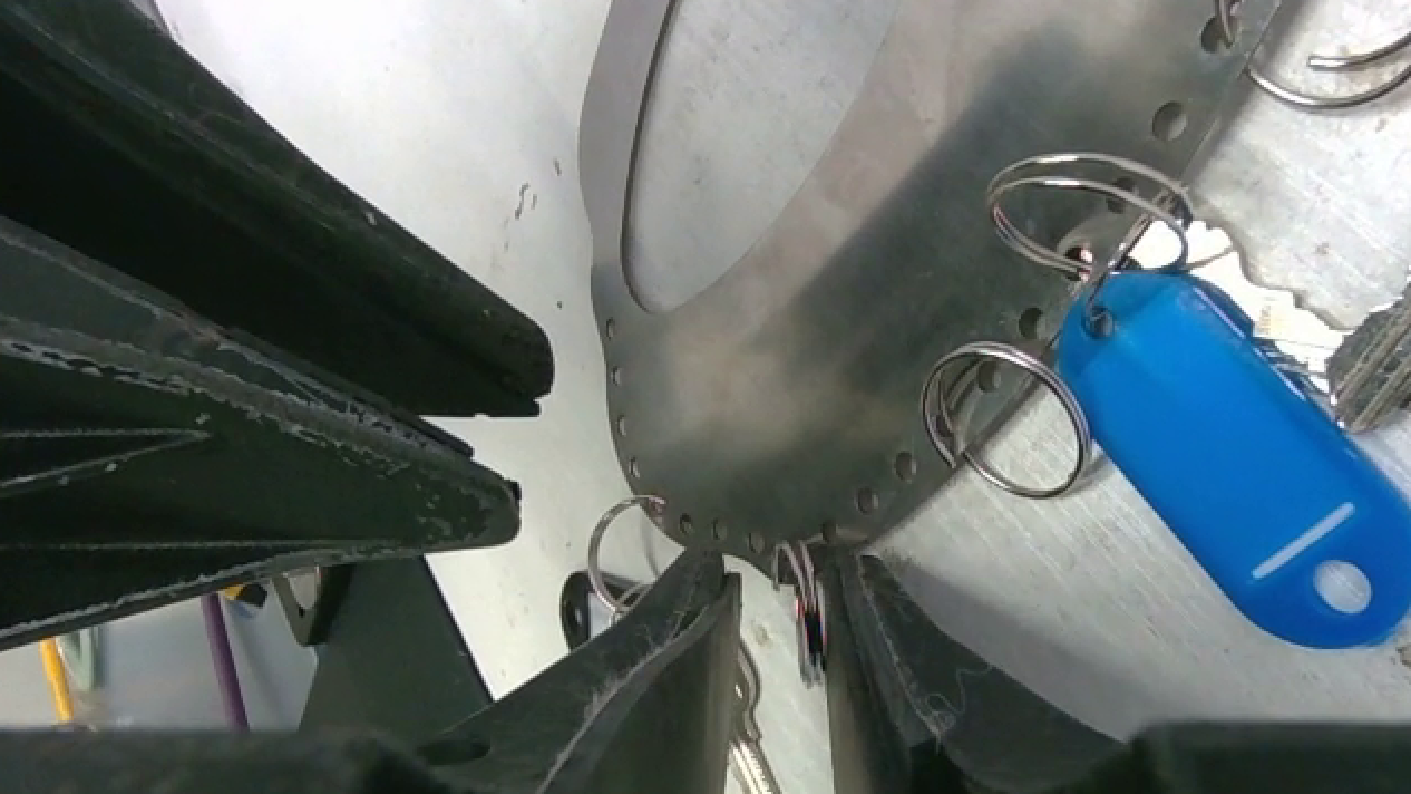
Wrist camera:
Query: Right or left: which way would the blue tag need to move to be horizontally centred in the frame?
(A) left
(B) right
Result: (A) left
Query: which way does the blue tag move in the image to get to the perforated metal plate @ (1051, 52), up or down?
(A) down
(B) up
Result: (B) up
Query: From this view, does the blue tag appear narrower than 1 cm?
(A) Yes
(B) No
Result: (B) No
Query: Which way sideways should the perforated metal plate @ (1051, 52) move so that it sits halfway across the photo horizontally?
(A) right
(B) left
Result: (B) left
